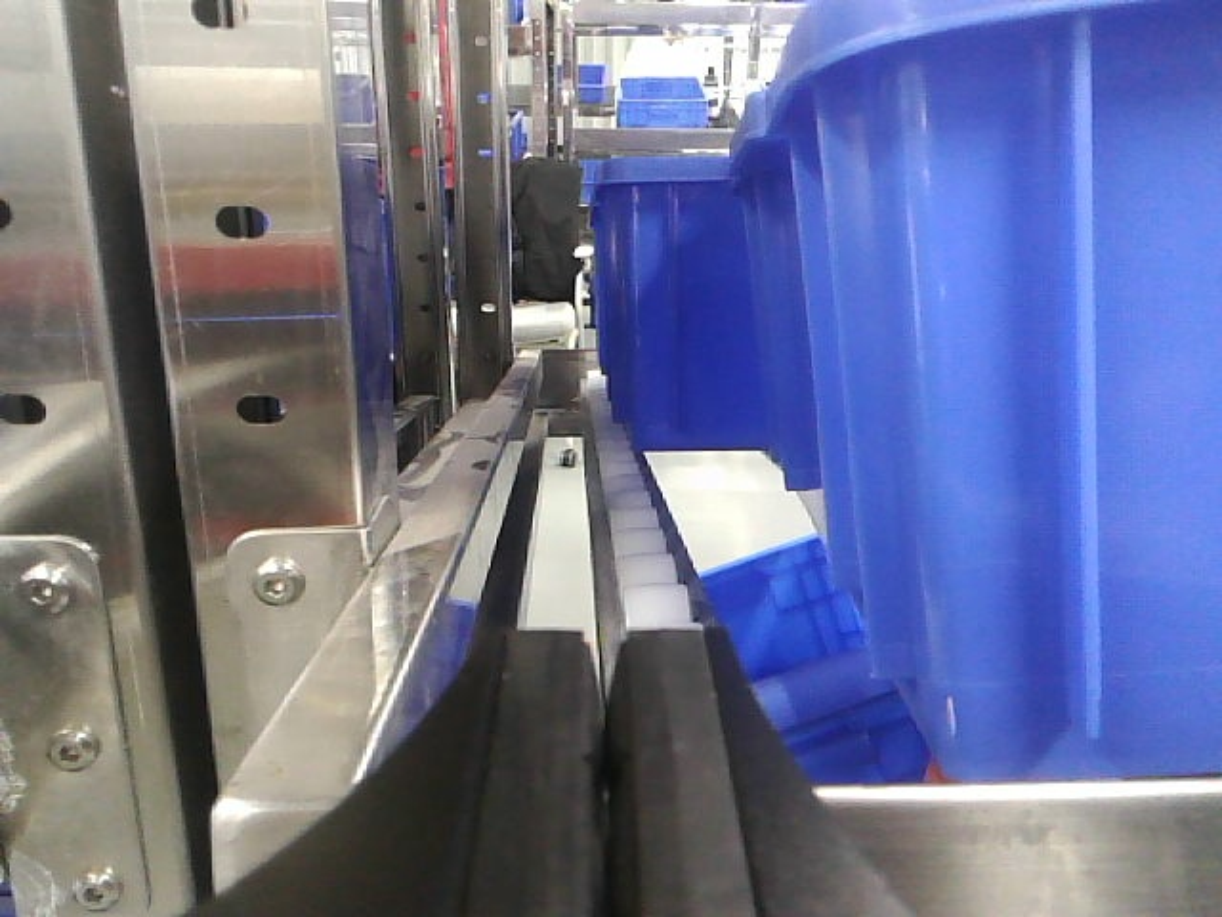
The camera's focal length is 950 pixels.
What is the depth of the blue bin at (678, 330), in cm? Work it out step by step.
Physical size ≈ 16.8 cm
Edge pixels: (665, 157), (687, 447)
Size in the image = √((687 − 665)² + (447 − 157)²) = 291 px
Distance = focal length × physical size ÷ size in the image = 950 × 16.8 ÷ 291 = 54.8 cm
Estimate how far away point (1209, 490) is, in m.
0.18
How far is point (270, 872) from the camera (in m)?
0.07
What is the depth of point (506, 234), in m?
0.91
